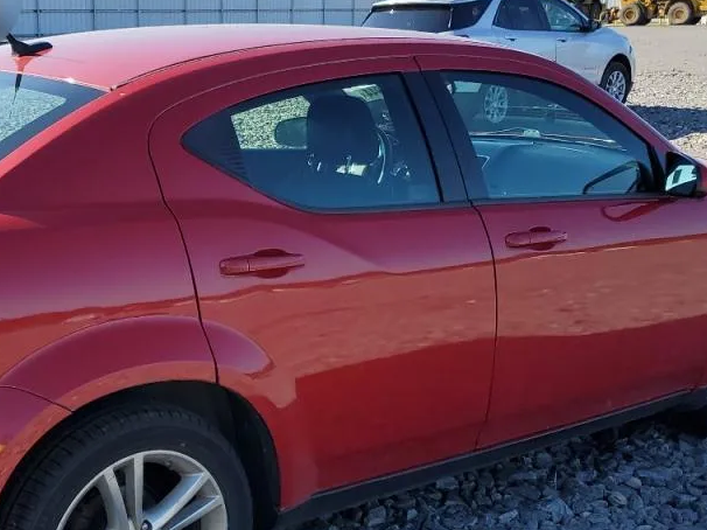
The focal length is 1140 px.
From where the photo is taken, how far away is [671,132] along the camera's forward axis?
46.6 ft

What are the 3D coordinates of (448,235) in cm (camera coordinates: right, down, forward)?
(28, -9, 351)

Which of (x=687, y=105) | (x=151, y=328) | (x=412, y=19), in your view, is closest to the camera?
(x=151, y=328)

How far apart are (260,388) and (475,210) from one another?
0.98m

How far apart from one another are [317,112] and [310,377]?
81 cm

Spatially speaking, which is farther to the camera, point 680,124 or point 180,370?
point 680,124

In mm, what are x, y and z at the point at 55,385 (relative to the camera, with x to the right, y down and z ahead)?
(-699, 283, 2617)

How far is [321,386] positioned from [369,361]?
180mm

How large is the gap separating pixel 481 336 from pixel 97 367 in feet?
4.40

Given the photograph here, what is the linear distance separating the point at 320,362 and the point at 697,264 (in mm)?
1781

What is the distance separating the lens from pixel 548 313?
149 inches

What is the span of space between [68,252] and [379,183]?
43.1 inches

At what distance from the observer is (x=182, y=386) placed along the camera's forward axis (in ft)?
9.70

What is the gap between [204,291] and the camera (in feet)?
9.55

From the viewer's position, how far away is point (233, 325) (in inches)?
117

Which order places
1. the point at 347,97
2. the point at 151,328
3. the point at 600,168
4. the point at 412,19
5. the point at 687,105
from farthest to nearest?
the point at 687,105, the point at 412,19, the point at 600,168, the point at 347,97, the point at 151,328

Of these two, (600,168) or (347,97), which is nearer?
(347,97)

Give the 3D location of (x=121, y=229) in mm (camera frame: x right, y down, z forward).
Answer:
(-575, -90, 2805)

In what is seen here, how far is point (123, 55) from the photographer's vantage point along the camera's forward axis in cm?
333

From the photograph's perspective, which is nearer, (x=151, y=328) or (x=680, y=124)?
(x=151, y=328)

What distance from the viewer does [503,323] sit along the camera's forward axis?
11.9 feet

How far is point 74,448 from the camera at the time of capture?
2683 mm

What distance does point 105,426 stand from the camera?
2.74 metres
